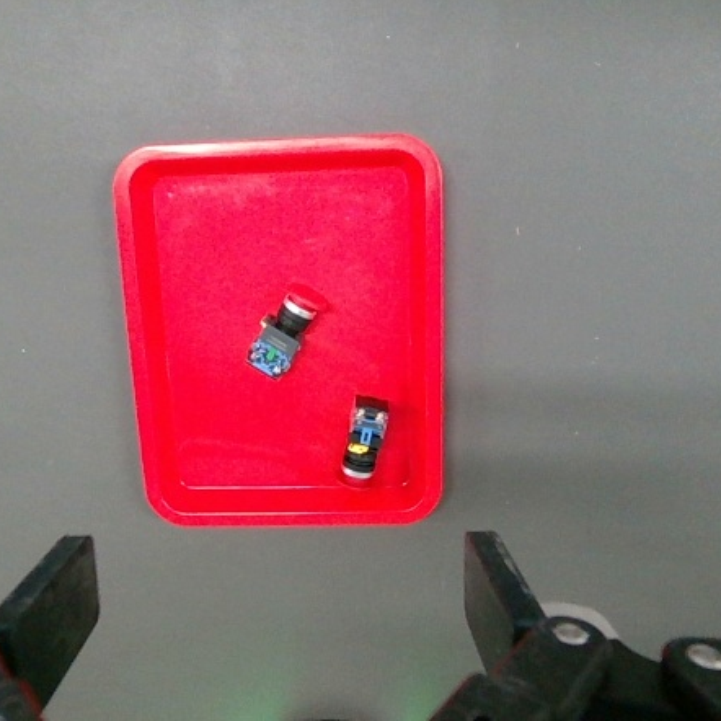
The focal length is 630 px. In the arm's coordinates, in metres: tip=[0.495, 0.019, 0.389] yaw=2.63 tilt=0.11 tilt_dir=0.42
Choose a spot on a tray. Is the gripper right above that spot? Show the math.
Tray: at (203, 428)
Going straight down, the gripper lands at: (341, 326)
Offset right in the image ≈ -0.130 m
Offset up in the image ≈ -0.094 m
Image right, in the arm's axes = (cos(yaw), sin(yaw)) = (cos(2.63), sin(2.63)) = (-0.872, 0.490)
Image up, in the arm's axes = (-sin(yaw), cos(yaw)) = (-0.490, -0.872)
Move = offset right × image right + offset up × image up = -0.130 × (-0.872, 0.490) + (-0.094) × (-0.490, -0.872) = (0.159, 0.018) m
Target = tip + move = (0.495, 0.019) + (0.159, 0.018) = (0.654, 0.037) m
Length of the move = √(0.159² + 0.018²) = 0.160 m
Lined up (within 0.02 m)? 0.160 ≥ 0.02, so no
